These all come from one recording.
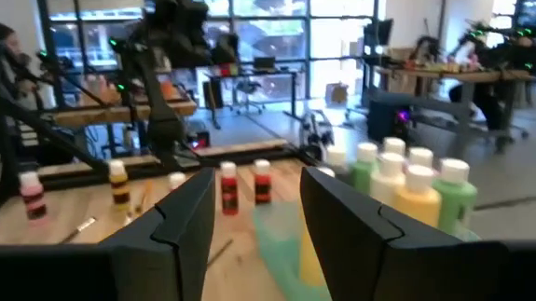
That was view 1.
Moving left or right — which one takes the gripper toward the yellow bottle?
right
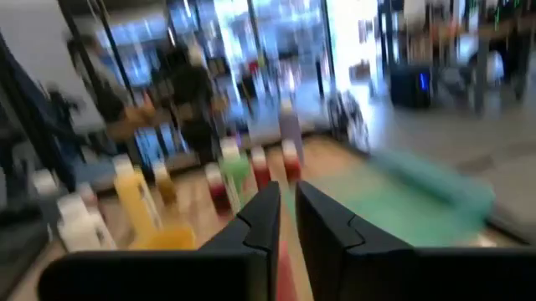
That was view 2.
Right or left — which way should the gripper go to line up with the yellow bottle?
left
